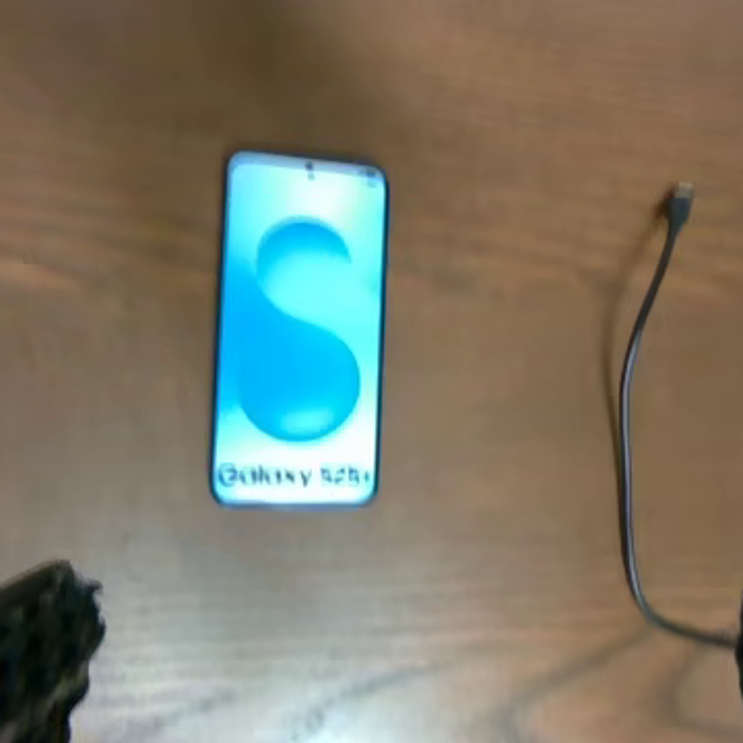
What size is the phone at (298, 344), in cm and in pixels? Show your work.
Real size ≈ 15.9 cm
Opposite edges: (292, 505), (307, 156)
Size in pixels = √((307 - 292)² + (505 - 156)²) = 349 px
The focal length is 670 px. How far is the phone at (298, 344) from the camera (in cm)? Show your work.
Depth = focal length · real size / size in pixels = 670 · 15.9 / 349 = 30.5 cm
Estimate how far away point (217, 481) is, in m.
0.29
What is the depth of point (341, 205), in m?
0.31
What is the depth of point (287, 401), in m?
0.30
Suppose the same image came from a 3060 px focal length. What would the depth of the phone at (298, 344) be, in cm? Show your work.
Depth = focal length · real size / size in pixels = 3060 · 15.9 / 349 = 139.4 cm
